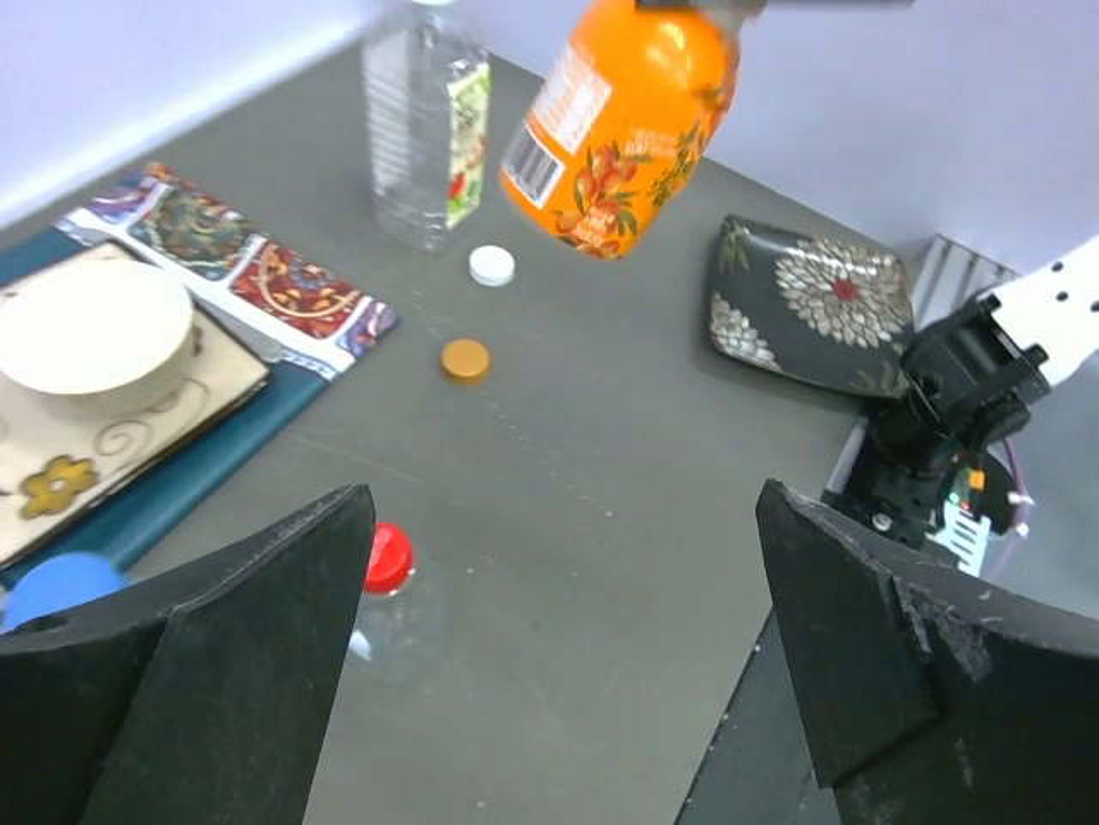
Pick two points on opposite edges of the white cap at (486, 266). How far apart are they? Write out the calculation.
Real size ~ 4.1 cm
Opposite edges: (469, 266), (514, 266)
Size in the image = 514 - 469 = 45 px
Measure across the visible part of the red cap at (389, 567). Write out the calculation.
Real size ~ 2.9 cm
Opposite edges: (384, 593), (399, 528)
Size in the image = sqrt((399 - 384)**2 + (593 - 528)**2) = 67 px
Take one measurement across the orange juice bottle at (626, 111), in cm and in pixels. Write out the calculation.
Real size ~ 6.1 cm
Opposite edges: (553, 70), (701, 153)
Size in the image = sqrt((701 - 553)**2 + (153 - 70)**2) = 170 px
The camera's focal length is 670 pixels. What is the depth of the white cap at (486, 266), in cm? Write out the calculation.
Distance from the camera = focal length * real size / size in the image = 670 * 4.1 / 45 = 61.0 cm
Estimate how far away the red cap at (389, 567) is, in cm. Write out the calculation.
Distance from the camera = focal length * real size / size in the image = 670 * 2.9 / 67 = 29.0 cm
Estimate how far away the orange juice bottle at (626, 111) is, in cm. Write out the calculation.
Distance from the camera = focal length * real size / size in the image = 670 * 6.1 / 170 = 24.0 cm
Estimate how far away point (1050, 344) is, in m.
0.423
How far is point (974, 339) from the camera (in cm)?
44.9
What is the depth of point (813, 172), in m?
0.762
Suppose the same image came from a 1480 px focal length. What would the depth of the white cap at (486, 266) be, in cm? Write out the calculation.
Distance from the camera = focal length * real size / size in the image = 1480 * 4.1 / 45 = 134.8 cm
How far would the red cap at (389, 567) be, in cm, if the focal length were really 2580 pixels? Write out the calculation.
Distance from the camera = focal length * real size / size in the image = 2580 * 2.9 / 67 = 111.7 cm
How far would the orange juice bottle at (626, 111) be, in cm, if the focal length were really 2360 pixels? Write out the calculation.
Distance from the camera = focal length * real size / size in the image = 2360 * 6.1 / 170 = 84.7 cm
